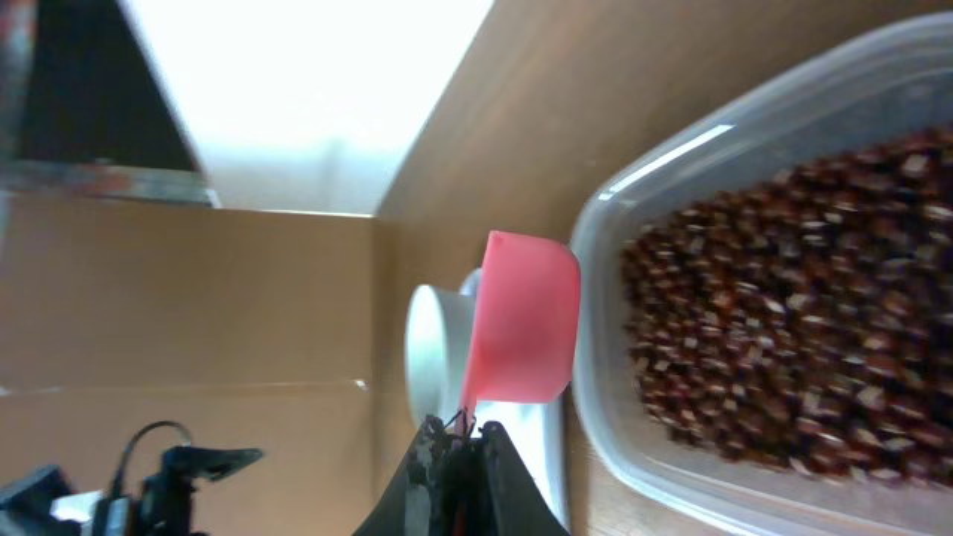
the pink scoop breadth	24 mm
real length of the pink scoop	40 mm
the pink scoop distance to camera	112 mm
